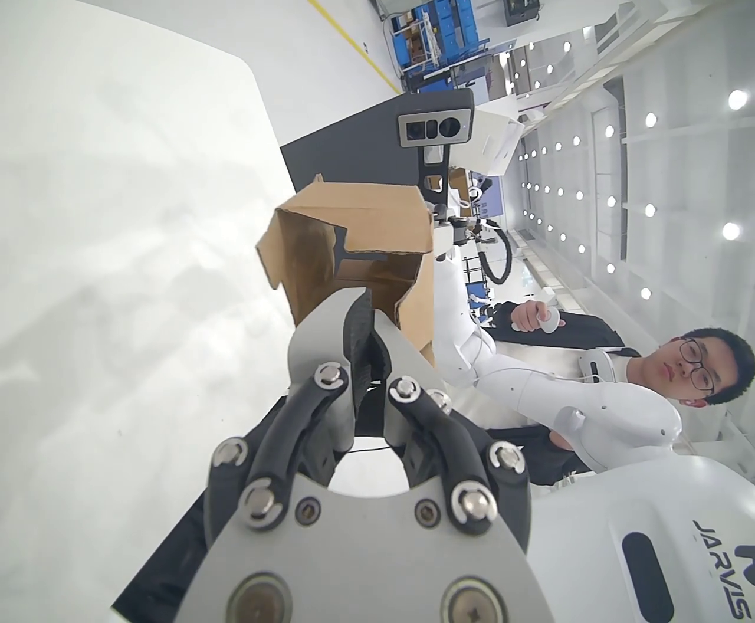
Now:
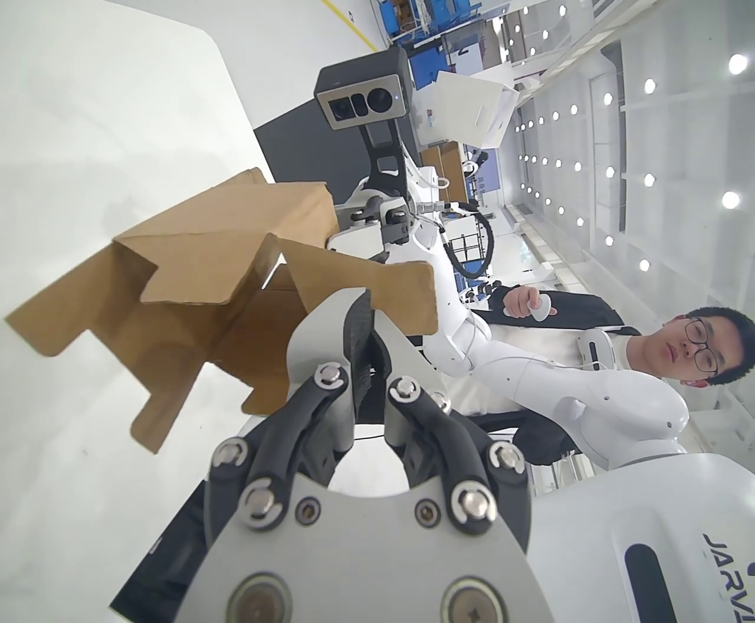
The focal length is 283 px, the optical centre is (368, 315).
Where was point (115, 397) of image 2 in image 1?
[148, 383]
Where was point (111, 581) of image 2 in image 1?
[128, 561]
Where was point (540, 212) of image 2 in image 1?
[542, 238]
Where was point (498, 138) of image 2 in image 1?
[503, 166]
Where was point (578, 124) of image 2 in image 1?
[580, 155]
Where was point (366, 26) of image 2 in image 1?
[379, 57]
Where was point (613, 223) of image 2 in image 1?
[614, 251]
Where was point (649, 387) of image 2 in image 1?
[645, 398]
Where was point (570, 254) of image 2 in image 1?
[572, 280]
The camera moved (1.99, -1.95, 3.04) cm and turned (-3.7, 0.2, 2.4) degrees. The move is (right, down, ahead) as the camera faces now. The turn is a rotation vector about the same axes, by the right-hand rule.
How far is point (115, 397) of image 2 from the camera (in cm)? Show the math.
In image 1: (148, 383)
Lens distortion: too large to triangulate
Depth ≈ 28.8 cm
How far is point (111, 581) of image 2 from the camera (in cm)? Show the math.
In image 1: (128, 561)
Lens distortion: too large to triangulate
Depth ≈ 24.6 cm
